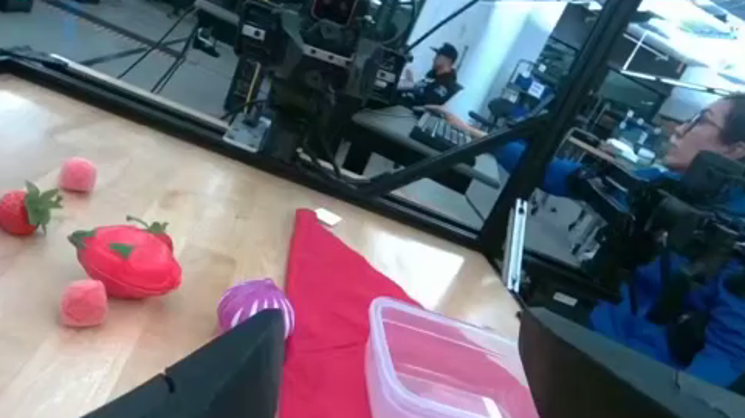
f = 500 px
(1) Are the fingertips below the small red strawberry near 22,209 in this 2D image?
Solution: Yes.
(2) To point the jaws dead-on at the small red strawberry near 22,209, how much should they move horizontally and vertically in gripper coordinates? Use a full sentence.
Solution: The alignment correction needed for the small red strawberry near 22,209 in the end effector's frame is 25.5 centimetres left and 4.1 centimetres down.
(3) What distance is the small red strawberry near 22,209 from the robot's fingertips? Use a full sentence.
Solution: From the end effector fingertips to the small red strawberry near 22,209 it is 35.7 centimetres.
